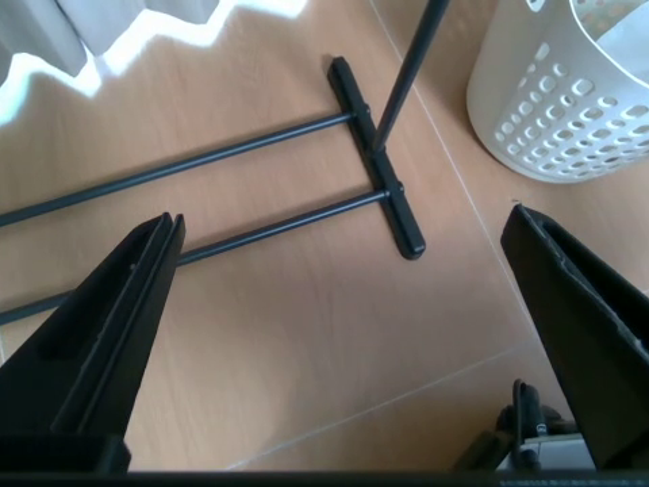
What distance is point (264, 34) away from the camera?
2.762 feet

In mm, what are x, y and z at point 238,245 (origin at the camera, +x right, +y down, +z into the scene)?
(-142, 3, 724)

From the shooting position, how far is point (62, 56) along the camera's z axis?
72.6cm

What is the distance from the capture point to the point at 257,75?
0.818 metres

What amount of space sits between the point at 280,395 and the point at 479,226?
0.439 metres

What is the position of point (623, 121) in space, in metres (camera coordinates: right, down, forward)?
(0.374, -0.153, 0.560)

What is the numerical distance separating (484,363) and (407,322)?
0.139 meters

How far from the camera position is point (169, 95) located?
793 mm

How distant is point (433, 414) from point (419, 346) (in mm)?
105

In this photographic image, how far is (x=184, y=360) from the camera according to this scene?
2.246ft

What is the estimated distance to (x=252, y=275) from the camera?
725 millimetres

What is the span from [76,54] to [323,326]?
2.072ft

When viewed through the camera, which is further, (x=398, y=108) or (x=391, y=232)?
(x=391, y=232)

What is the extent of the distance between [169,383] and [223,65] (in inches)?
22.46

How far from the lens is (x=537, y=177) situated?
0.777m

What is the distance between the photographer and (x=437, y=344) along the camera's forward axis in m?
0.721

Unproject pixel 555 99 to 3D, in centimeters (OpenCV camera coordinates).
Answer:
(30.9, -19.4, 60.1)

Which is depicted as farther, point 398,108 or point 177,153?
point 177,153

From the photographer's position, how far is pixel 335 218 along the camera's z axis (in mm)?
760

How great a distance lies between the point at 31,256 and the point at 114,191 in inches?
6.61
